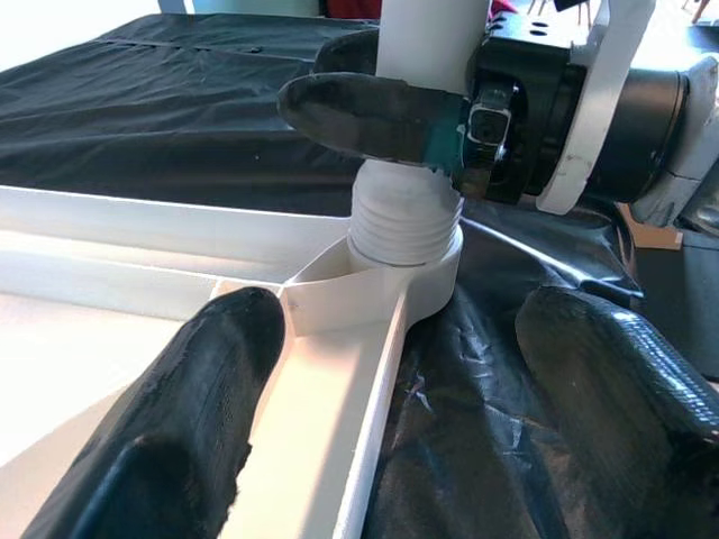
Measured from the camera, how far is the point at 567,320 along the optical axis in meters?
0.08

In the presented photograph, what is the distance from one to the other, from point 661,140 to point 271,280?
182 mm

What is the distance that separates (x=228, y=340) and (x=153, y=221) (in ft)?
0.69

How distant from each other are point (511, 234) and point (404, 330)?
0.10m

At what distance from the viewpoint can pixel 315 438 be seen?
176mm

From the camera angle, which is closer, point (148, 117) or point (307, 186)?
point (307, 186)

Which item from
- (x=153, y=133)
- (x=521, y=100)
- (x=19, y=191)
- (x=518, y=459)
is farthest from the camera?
(x=153, y=133)

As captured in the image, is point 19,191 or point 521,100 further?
point 19,191

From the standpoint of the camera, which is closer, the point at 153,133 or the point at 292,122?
the point at 292,122

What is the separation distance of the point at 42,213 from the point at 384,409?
24.1 cm

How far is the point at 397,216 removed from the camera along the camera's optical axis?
0.19 m

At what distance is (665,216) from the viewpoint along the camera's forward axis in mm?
146

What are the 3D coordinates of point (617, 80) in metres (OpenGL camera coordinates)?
(0.069, 0.051, -0.124)

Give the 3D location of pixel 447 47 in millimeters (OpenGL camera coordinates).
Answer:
(27, 71, -147)

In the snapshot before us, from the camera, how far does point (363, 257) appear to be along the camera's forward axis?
0.21 meters

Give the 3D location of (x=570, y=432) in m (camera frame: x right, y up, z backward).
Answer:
(0.036, -0.028, -0.079)

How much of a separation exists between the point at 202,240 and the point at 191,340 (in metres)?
0.20

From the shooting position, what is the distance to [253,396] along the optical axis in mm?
82

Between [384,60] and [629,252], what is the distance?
19.2 cm

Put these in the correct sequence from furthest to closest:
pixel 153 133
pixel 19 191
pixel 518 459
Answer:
pixel 153 133 > pixel 19 191 > pixel 518 459

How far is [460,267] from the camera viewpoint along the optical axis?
255mm

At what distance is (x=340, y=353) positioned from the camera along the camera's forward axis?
204 millimetres

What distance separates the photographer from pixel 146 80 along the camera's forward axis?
19.84 inches
